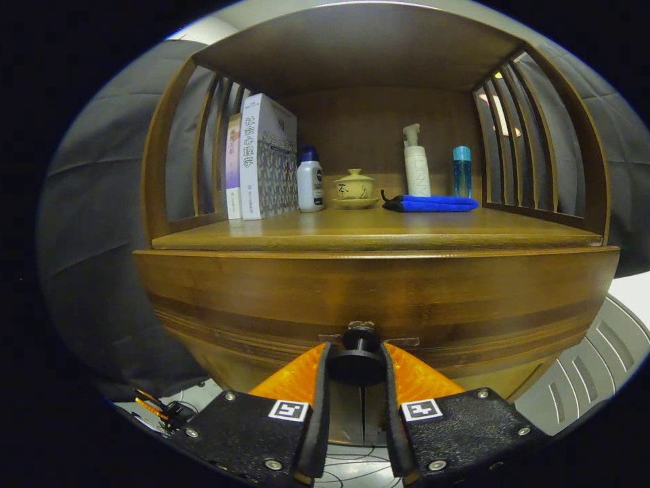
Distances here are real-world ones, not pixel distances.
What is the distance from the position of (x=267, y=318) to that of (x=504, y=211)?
43.5 cm

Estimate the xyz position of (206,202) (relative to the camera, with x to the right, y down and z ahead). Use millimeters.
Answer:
(-202, -82, 333)

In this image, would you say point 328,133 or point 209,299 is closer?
point 209,299

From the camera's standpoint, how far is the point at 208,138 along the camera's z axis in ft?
1.004

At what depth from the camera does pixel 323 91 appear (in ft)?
1.423

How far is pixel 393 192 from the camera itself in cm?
46.3

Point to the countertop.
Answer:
(376,234)

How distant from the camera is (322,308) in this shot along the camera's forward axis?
0.168 m

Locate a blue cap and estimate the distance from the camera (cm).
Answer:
[308,154], 36.4 cm

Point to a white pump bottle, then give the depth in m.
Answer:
(415,163), 0.363 m

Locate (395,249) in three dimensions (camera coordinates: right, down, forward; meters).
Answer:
(0.052, 0.004, 0.158)

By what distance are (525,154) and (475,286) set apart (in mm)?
305

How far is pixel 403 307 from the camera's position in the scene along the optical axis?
0.505 ft

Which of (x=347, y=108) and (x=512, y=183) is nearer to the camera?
(x=512, y=183)

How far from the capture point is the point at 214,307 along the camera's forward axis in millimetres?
194

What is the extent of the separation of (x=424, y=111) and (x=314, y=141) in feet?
0.909

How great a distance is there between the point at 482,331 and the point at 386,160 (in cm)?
43.2

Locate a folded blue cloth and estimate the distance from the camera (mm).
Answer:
[433, 203], 300 mm

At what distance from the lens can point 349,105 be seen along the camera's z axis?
43.2 cm

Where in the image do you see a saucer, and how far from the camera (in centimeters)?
(356,205), 37.5 centimeters

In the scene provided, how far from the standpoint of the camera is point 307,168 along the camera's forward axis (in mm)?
362

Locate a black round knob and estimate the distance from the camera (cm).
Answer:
(357, 362), 12.0 cm

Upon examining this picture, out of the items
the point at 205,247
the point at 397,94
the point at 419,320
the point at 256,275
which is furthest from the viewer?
the point at 397,94
